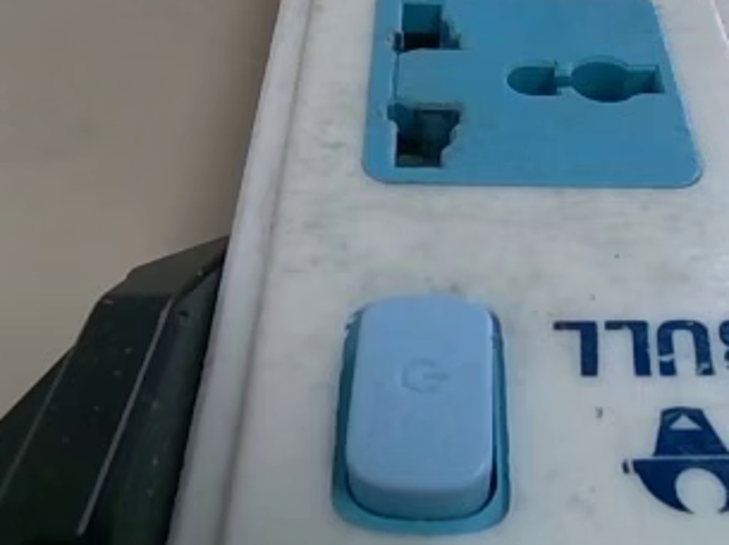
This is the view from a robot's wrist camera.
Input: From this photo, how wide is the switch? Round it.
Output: 0.01m.
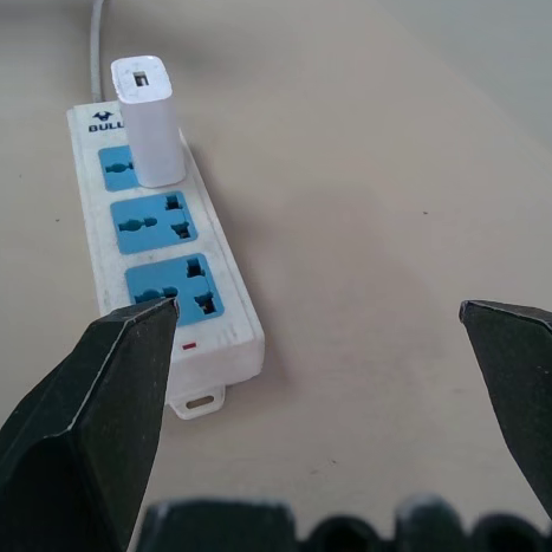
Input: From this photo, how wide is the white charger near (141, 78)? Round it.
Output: 0.02m.
